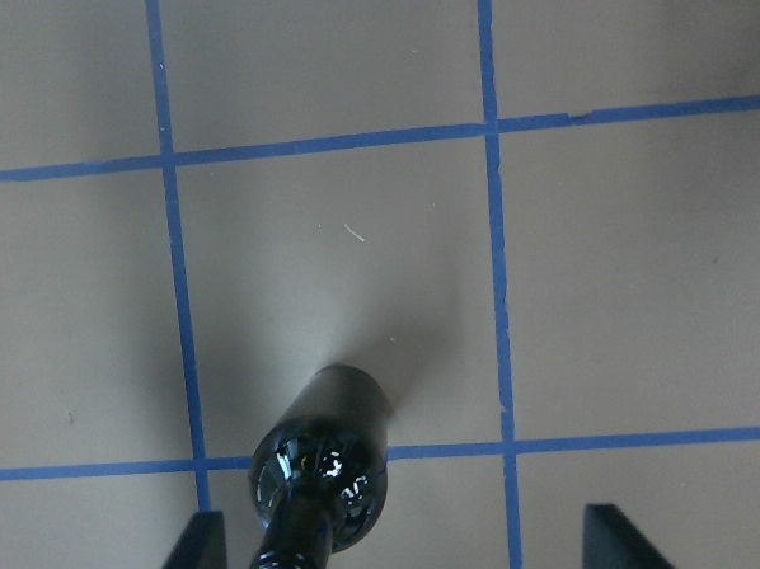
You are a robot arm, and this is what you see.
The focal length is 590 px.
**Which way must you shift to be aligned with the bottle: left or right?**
left

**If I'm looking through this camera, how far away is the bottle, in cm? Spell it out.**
twenty-eight centimetres

